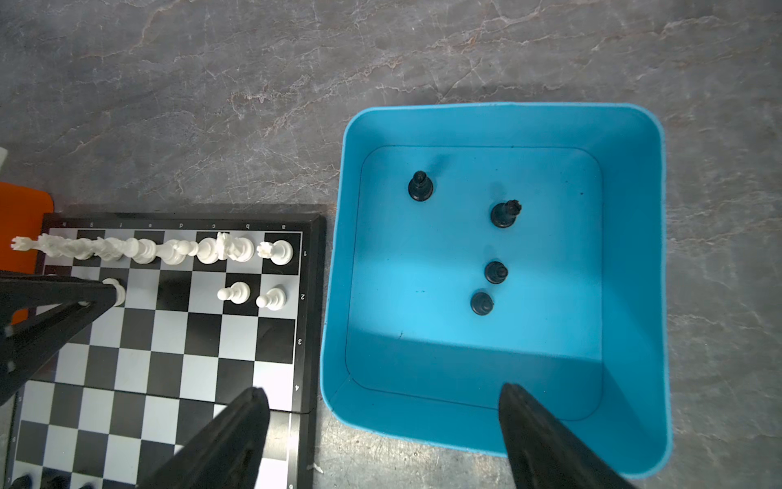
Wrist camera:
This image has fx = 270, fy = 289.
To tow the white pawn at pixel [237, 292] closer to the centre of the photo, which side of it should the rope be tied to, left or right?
right

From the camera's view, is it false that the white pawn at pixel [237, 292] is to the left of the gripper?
no

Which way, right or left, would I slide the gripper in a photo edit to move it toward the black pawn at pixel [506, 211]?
right

